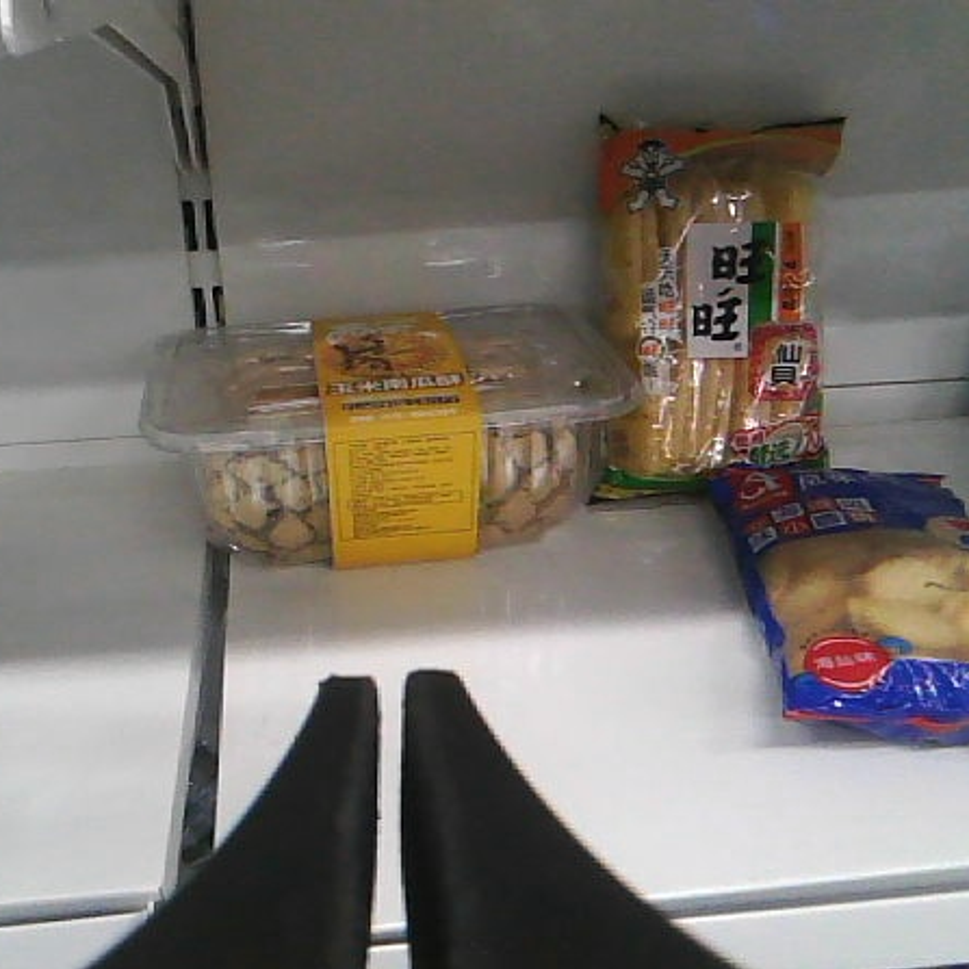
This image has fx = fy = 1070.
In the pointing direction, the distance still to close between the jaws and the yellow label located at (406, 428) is 363 millimeters.
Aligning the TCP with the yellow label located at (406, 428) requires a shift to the right.
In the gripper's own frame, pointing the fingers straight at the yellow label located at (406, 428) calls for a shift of 15 millimeters right and 80 millimeters down.
